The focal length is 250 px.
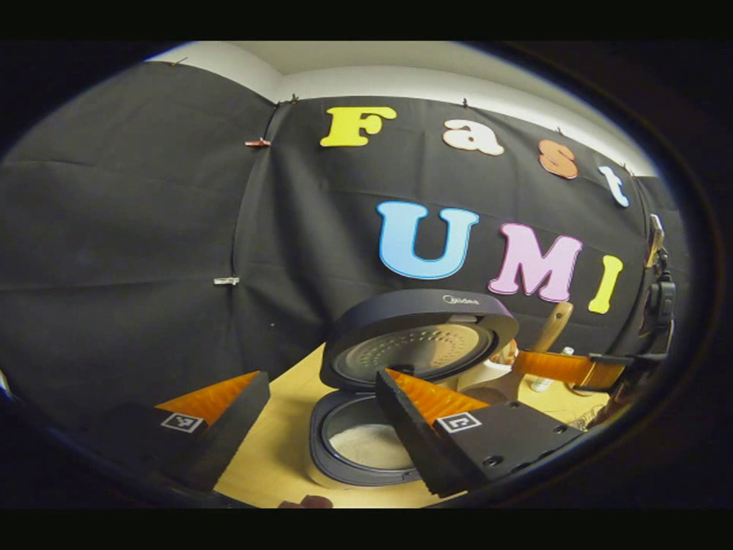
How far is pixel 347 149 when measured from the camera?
773 mm

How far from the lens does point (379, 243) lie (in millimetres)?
809

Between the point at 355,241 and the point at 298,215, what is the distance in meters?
0.239

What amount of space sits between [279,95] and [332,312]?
112.7cm

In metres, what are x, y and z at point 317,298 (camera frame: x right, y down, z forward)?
(-0.180, 0.098, 0.876)

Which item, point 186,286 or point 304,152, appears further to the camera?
point 304,152

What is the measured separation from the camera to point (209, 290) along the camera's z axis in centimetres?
78.5

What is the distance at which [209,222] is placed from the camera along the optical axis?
0.716 metres

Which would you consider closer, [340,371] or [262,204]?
[340,371]

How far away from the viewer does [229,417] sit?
7.5 centimetres

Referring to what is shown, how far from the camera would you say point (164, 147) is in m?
0.451

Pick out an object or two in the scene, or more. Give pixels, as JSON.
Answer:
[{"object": "dark rice cooker", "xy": [369, 448]}, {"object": "wooden spoon", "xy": [553, 327]}]

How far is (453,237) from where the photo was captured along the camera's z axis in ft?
2.499

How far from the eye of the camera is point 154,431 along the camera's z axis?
4.2 cm

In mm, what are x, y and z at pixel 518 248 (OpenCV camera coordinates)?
(534, -101, 721)

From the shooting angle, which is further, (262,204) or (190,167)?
(262,204)

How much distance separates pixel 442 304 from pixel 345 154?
30.78 inches

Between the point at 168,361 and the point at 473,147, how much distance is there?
4.695ft
